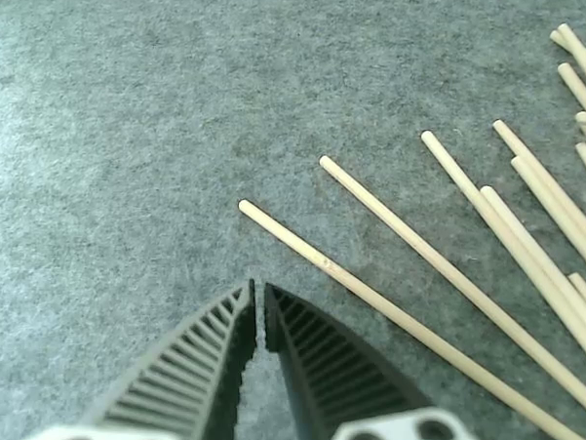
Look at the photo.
The point at (455, 94) is at a depth of 22.9 cm.
Between the point at (75, 209) and the point at (28, 92), the distance is 9.9 cm.
Comparing the point at (28, 92) with the point at (487, 113), the object at greater depth is the point at (28, 92).
The point at (117, 17) is farther from the camera than the point at (75, 209) by 7.2 cm.
In camera coordinates, the point at (327, 298) has a depth of 18.4 cm.
